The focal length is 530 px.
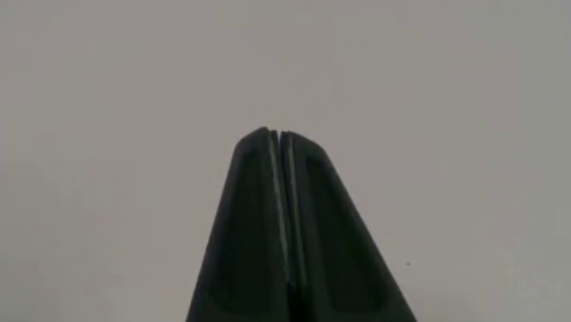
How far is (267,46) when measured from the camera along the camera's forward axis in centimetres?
47.3

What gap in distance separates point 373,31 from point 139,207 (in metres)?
0.269

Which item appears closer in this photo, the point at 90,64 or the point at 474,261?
the point at 474,261

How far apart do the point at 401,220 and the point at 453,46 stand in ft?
0.649

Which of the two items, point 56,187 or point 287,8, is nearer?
point 56,187

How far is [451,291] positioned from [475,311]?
1.6 centimetres

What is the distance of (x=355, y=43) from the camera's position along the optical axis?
479mm

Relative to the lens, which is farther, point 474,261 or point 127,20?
point 127,20

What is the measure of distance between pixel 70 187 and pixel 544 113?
1.170 ft

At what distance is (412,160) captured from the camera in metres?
0.388

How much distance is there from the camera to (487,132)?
0.408m

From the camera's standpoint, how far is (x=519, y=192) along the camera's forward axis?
37.2cm

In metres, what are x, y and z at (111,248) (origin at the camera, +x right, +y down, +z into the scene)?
(-0.112, 0.056, 0.333)

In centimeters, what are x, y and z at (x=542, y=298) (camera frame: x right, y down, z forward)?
(14.8, 8.0, 32.1)

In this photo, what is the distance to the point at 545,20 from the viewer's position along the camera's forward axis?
500mm

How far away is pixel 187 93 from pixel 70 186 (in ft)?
0.400

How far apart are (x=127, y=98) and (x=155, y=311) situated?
188 millimetres

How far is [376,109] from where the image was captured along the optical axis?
0.422 metres

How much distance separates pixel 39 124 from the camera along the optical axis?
402 millimetres

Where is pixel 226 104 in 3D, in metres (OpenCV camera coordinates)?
(-0.047, -0.045, 0.423)

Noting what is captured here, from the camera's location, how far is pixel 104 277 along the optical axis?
32.0 centimetres
